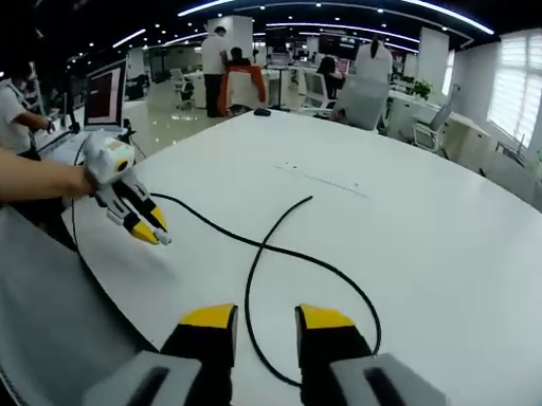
Tell me if the spot at (320,76) is farther away than the spot at (174,216). yes
Tell me if the spot at (211,154) is farther away than the spot at (366,291). yes
Tell me if the spot at (94,234) is farther away than the spot at (228,89). no
how far is the spot at (228,89) from the spot at (211,154) in real life
(in m) ~2.759 meters
